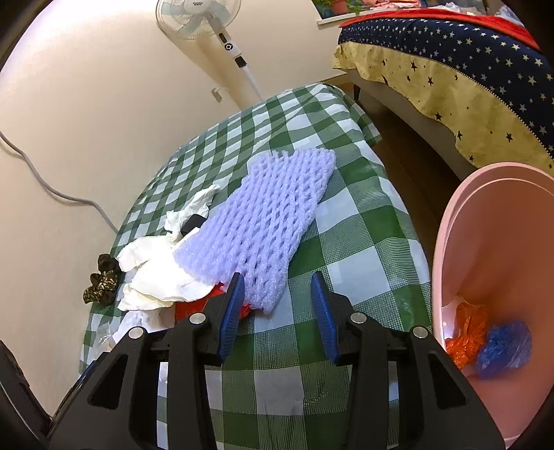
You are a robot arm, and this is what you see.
The distance between the lens and the spot at (256, 48) is 0.957 meters.
The distance from the camera to the spot at (449, 241) is 0.120 meters.
From the viewpoint of this photo, the spot at (300, 388) is 0.091 meters away.
Looking through the camera, the spot at (380, 176) is about 0.149 meters away.
The z-distance from the camera to the spot at (162, 153) is 0.551 meters.
As far as I can tell, the spot at (149, 286) is 0.115 meters from the camera.
